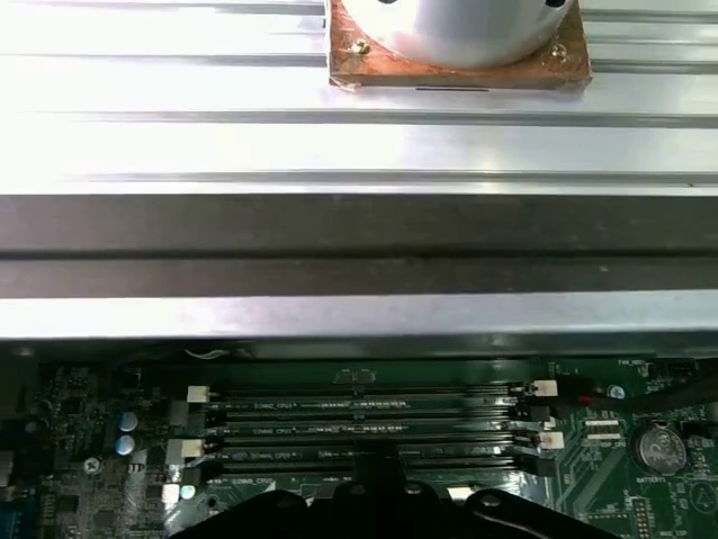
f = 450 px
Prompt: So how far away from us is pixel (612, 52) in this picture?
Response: 0.278 metres.

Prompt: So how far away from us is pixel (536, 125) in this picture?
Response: 0.264 metres.

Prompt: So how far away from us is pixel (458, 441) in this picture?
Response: 0.190 metres.

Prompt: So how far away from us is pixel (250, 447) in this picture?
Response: 0.186 metres.

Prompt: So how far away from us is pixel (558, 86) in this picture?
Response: 0.267 metres.

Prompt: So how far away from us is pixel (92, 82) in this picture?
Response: 0.259 metres.

